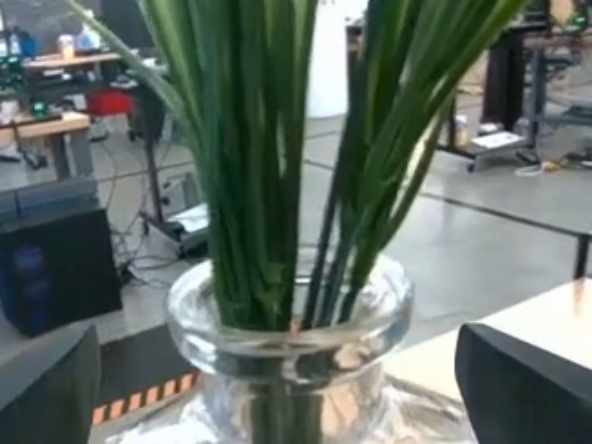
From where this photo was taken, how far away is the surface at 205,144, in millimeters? Depth: 118 mm.
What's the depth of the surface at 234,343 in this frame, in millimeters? The depth is 119 mm.
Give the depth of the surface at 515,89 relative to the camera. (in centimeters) Approximately 436.7 cm.
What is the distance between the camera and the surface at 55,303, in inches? The camera is 92.9 in from the surface at 55,303.
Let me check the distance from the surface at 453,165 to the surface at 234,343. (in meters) ~4.398 m
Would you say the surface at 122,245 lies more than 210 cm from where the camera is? Yes.
